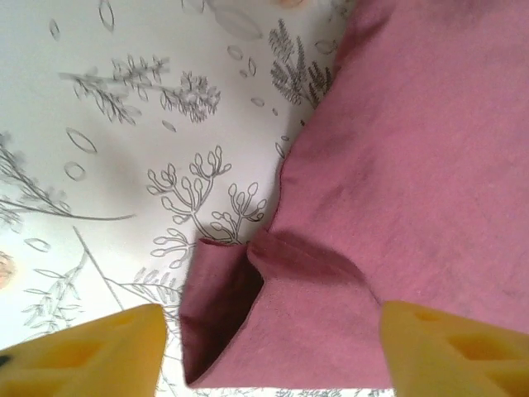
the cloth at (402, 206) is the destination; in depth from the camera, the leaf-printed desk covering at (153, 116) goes farther
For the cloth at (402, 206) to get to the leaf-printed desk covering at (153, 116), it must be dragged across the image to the left.
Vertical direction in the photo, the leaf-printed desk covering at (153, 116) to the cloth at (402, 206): down.
